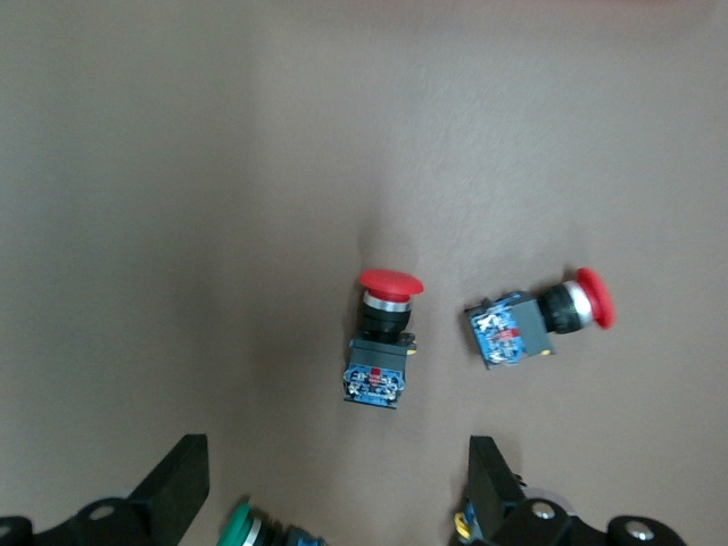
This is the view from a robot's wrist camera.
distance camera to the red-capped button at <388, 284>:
24 cm
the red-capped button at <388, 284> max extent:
4 cm
